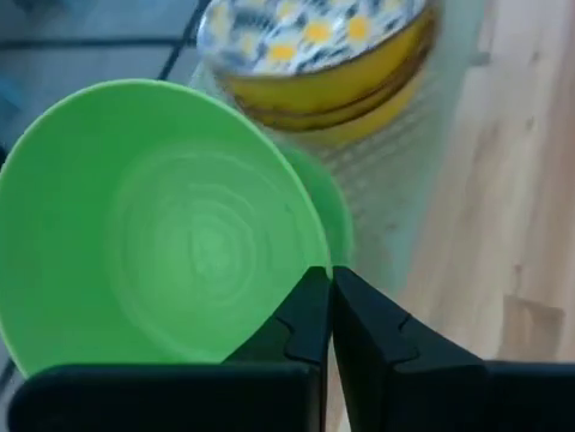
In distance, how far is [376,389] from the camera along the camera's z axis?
0.210 feet

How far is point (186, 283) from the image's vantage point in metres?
0.154

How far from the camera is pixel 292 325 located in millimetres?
70

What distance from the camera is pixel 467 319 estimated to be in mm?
303

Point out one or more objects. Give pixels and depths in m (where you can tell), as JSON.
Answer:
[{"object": "green bowl", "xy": [155, 228], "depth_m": 0.156}, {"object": "yellow bowls", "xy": [322, 49]}]

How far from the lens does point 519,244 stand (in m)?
0.309

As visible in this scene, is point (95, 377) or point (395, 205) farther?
point (395, 205)

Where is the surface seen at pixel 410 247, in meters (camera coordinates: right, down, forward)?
(0.110, 0.028, 0.345)

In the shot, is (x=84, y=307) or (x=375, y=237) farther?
(x=375, y=237)

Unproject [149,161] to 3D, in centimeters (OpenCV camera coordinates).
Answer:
(-5.2, -2.1, 14.8)

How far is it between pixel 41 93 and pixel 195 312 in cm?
296.5

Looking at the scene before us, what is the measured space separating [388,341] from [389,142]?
0.356 m

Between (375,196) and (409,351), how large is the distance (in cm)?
32.8

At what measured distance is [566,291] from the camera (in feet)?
0.930

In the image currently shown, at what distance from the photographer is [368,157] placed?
0.400 metres

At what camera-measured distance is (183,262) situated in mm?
154

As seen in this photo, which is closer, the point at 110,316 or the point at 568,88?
the point at 110,316

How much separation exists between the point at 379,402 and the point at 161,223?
0.381 feet
